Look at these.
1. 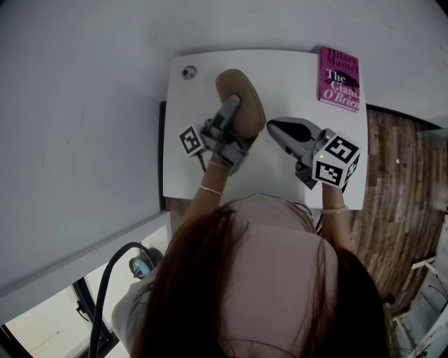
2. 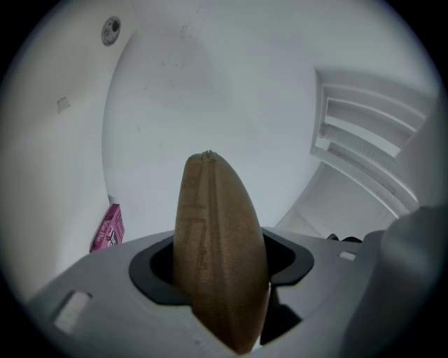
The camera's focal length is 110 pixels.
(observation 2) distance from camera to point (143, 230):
47.5 cm
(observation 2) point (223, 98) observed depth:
33.2 cm
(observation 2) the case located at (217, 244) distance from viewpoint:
6.2 cm
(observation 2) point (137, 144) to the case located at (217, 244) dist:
39.7 cm
